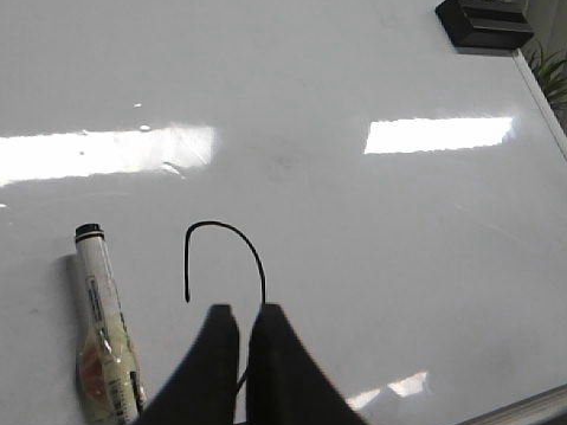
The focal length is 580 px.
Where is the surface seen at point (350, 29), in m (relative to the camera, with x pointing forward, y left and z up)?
(0.528, -0.061, 0.167)

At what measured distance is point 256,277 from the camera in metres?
0.364

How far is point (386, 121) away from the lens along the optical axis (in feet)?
1.641

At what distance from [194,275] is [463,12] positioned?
16.62 inches

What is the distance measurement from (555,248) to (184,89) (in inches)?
14.57

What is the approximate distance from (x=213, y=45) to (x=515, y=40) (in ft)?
1.265

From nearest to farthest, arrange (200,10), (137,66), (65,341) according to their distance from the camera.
(65,341) < (137,66) < (200,10)

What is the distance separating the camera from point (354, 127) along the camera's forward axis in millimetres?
475

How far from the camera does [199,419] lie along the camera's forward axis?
0.075 meters

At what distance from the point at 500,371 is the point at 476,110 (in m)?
0.254

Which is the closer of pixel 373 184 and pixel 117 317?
pixel 117 317

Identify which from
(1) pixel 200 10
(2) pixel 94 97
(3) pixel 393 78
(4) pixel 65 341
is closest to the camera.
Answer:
(4) pixel 65 341

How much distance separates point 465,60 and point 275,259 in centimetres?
35.2

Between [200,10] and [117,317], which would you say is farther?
[200,10]

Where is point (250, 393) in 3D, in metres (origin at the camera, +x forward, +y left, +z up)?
(0.104, 0.006, -0.031)

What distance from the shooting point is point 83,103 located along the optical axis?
348 mm

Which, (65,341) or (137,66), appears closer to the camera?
(65,341)

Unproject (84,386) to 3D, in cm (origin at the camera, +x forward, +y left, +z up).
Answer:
(28.3, 9.6, -8.4)

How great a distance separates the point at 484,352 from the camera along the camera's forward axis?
447 mm

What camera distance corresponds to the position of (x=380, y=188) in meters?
0.461

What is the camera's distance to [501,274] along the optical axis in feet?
1.631

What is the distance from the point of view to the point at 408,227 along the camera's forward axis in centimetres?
46.0

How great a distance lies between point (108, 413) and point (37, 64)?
205 mm
